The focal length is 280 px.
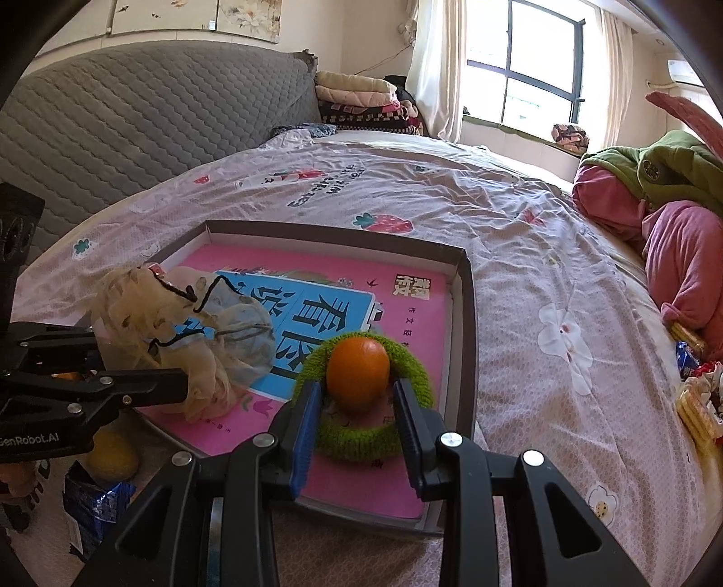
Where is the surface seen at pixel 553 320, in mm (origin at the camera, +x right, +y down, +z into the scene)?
(180, 4, 211)

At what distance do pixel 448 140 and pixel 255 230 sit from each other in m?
2.42

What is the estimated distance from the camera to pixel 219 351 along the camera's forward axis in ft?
0.46

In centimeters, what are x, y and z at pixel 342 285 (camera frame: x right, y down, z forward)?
(-1.4, -2.7, 23.7)

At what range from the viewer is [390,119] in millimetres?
1432

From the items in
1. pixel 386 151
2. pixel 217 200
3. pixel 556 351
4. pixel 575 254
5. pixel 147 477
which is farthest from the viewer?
pixel 386 151

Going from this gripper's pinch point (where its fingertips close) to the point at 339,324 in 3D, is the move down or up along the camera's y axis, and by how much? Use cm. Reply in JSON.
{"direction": "up", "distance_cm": 3.1}

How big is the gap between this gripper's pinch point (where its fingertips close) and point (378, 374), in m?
0.01

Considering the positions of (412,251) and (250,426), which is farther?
(412,251)

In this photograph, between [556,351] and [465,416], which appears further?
[556,351]

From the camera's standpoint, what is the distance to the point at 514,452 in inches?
4.95

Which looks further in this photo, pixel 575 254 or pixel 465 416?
pixel 575 254

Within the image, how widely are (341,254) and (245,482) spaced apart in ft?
0.77

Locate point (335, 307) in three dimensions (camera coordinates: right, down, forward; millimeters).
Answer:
(-18, -7, 215)

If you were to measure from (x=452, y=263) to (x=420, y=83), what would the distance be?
2.46m

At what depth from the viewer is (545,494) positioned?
0.164ft

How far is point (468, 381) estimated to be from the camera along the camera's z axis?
0.437ft

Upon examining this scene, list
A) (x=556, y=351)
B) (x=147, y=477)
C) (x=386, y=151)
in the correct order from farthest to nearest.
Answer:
1. (x=386, y=151)
2. (x=556, y=351)
3. (x=147, y=477)

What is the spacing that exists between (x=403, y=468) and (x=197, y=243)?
1.052 ft

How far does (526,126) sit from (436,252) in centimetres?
337.8

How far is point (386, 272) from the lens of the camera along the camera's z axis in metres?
0.25

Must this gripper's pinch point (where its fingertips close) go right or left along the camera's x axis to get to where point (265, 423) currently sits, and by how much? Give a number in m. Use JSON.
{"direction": "left", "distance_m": 0.052}

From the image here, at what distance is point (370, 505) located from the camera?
106 mm

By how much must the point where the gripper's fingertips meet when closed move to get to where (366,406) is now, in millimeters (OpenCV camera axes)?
(3, 8, 4)

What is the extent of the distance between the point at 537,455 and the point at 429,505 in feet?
0.20

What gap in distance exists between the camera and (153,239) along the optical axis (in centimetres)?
30.5

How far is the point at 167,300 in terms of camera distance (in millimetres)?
129
